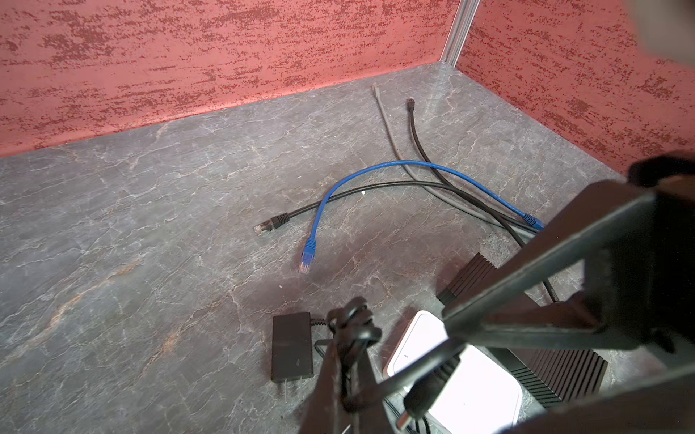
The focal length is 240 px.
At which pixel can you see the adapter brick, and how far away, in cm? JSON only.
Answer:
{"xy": [292, 345], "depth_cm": 21.8}

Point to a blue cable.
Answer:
[310, 247]

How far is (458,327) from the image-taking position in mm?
100

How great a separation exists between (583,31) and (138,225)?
0.812 metres

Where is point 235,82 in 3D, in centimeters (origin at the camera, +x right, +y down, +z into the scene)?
(-20.7, -23.5, 46.2)

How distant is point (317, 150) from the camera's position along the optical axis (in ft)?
1.341

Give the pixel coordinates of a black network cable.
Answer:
(279, 220)

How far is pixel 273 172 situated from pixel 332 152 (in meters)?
0.102

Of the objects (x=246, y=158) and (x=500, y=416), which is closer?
(x=500, y=416)

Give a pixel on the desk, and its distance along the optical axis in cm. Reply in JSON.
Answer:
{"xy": [131, 263], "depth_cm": 27.1}

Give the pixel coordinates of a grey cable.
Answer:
(387, 123)

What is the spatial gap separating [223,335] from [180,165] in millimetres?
251

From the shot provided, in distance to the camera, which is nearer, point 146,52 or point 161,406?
point 161,406

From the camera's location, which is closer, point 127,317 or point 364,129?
point 127,317

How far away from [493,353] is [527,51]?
0.628 meters

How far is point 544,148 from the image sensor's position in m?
0.469

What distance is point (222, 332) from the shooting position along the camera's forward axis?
24.0cm

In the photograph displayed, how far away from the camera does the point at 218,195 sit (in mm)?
337

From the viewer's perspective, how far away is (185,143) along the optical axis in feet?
1.283

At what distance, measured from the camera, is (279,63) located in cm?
47.8

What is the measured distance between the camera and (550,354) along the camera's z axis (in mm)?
230

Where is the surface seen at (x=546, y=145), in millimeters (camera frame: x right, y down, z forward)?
(392, -127, 476)
